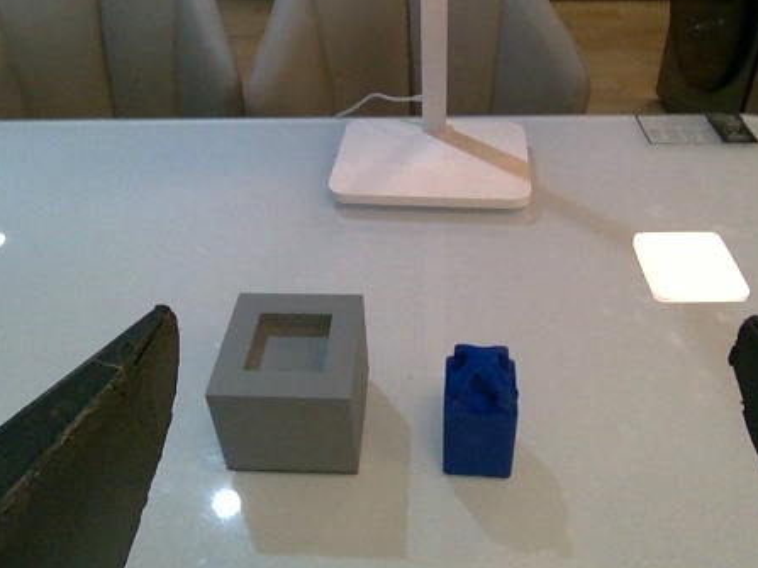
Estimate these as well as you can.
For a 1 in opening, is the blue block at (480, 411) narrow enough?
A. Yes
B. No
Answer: B. No
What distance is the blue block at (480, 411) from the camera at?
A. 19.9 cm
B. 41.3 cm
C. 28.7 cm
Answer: B. 41.3 cm
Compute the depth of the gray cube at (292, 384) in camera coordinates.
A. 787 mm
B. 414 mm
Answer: B. 414 mm
